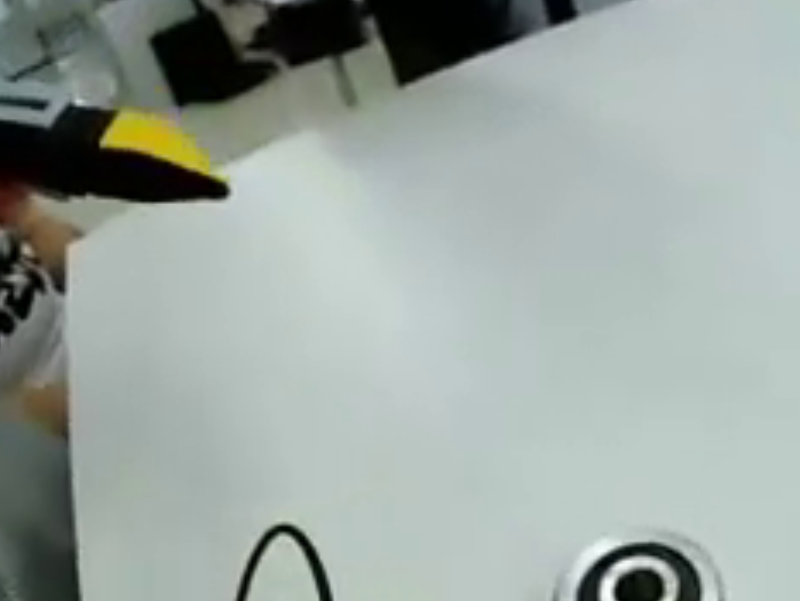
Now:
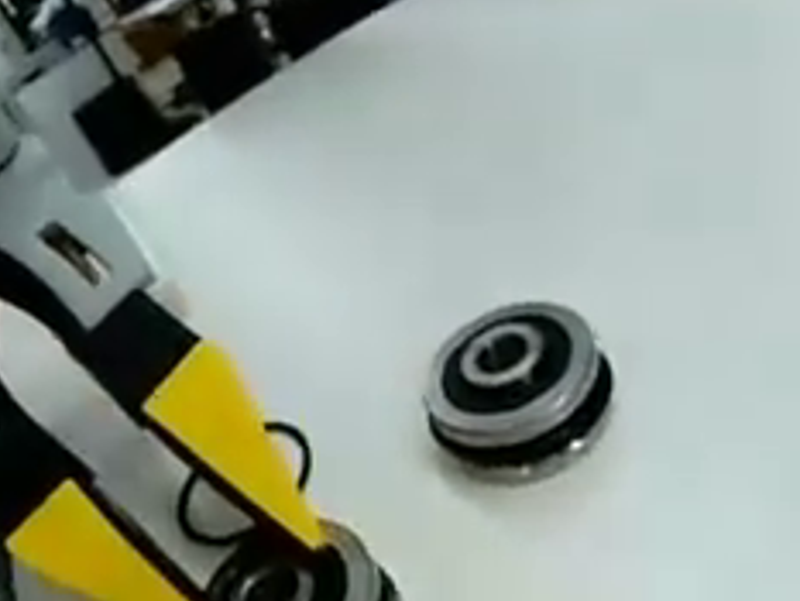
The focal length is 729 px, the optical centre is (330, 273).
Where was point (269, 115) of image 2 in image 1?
[378, 144]
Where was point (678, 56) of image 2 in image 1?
out of view
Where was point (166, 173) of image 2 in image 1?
[264, 180]
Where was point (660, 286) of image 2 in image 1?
[780, 517]
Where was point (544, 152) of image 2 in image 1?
[684, 308]
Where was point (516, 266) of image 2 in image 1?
[646, 447]
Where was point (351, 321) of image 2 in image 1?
[469, 457]
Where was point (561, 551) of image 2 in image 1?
out of view
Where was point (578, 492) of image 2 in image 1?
out of view
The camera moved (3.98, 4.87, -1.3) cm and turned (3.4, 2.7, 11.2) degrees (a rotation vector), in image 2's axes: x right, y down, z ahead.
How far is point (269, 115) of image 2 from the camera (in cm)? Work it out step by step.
Match in image 1: (378, 144)
Lens distortion: small
Corrected for the turn = (378, 144) rotated by (-3.4, -2.7, -11.2) degrees = (322, 185)
Parallax in y = 185 - 115 = 70 px
Pixels from centre = 185 - 273 = -88 px
Depth = (focal length * move down - pixels from centre * move ahead) / parallax = (729 * 4.87 - (-88) * (-1.3)) / 70 = (3550.23 - 114.4) / 70 = 3435.83 / 70 = 49.1 cm
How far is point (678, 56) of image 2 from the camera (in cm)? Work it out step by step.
Match in image 1: out of view, so can't triangulate
Depth by eye: about 27.3 cm
